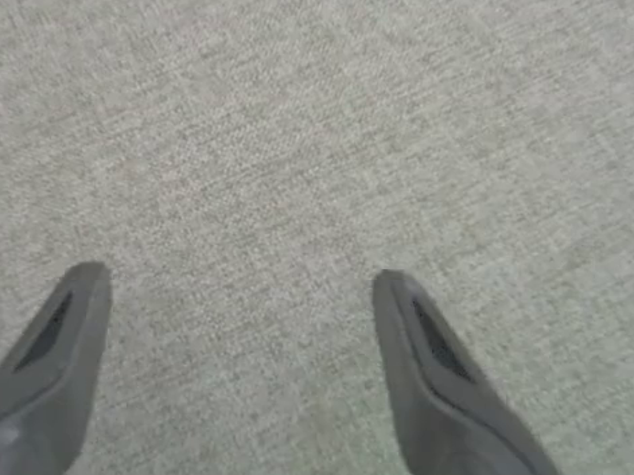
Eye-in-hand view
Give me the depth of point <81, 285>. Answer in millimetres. around 94mm
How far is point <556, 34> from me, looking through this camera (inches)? around 5.4in
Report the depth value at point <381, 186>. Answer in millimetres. around 124mm
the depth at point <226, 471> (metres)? around 0.107m
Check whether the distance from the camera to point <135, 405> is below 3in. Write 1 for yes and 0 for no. 0
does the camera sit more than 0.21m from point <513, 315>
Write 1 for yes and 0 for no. 0
